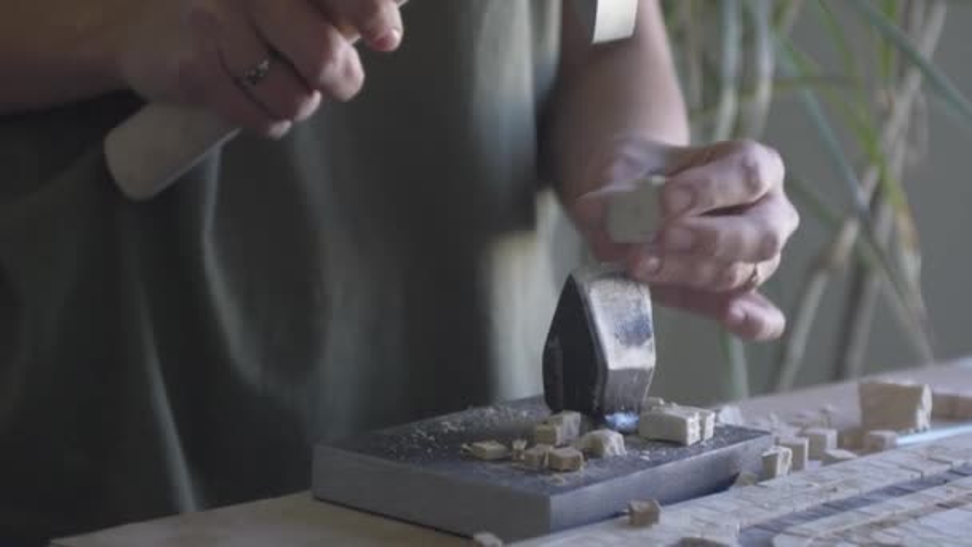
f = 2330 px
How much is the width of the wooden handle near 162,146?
1.5 inches wide.
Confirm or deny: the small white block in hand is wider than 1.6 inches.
No
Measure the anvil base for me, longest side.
close to 7.8 inches
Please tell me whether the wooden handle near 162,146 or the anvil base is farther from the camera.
The wooden handle is the farther one.
